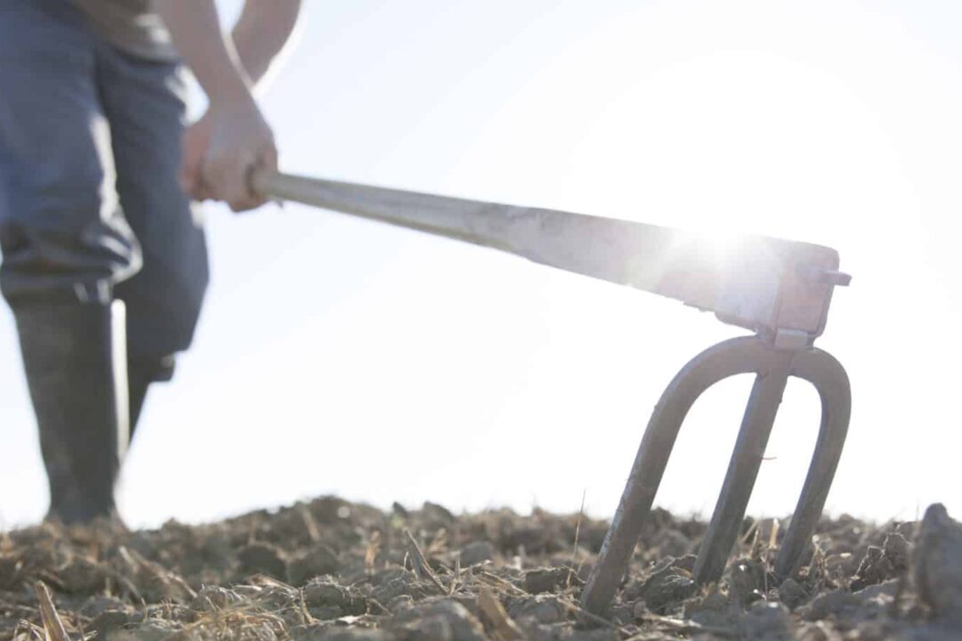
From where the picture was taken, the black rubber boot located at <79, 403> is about 2.32 metres away.
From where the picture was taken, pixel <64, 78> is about 2.26 metres away.
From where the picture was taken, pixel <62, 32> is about 2.30 metres away.
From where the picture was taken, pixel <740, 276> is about 1.55 metres away.
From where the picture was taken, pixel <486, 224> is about 1.71 metres away.
